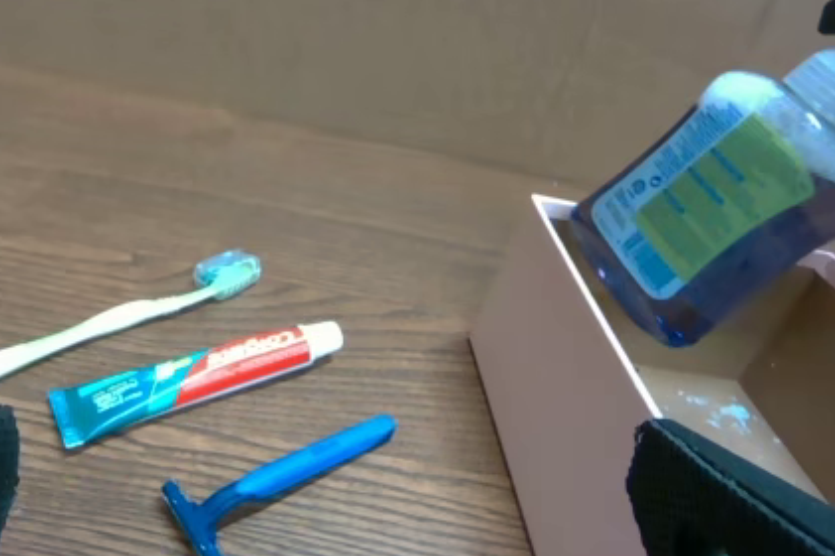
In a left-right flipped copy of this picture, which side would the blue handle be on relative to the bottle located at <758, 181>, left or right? right
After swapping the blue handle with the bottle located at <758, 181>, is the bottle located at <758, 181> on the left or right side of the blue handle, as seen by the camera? left
